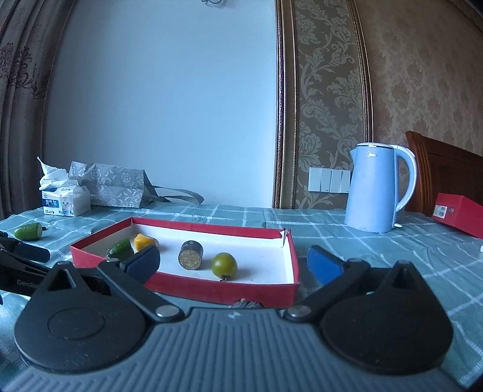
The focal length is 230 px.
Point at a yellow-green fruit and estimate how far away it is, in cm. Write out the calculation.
Pixel: (223, 266)
Edges: (215, 256), (234, 276)
Size in pixels = sqrt((234 - 215)**2 + (276 - 256)**2) = 28 px
True size ~ 3.6 cm
Depth = focal length * true size / size in pixels = 230 * 3.6 / 28 = 29.6 cm
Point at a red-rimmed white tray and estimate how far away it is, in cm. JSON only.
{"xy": [267, 275], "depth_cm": 30.0}
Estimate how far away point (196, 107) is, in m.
0.84
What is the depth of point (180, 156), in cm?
86.9
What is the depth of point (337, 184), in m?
0.79
